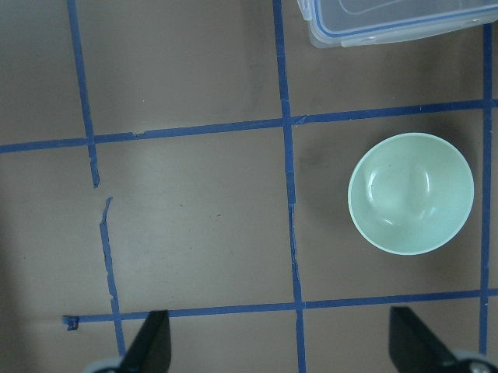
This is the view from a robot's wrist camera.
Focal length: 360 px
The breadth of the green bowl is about 133 mm.
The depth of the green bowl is 440 mm.
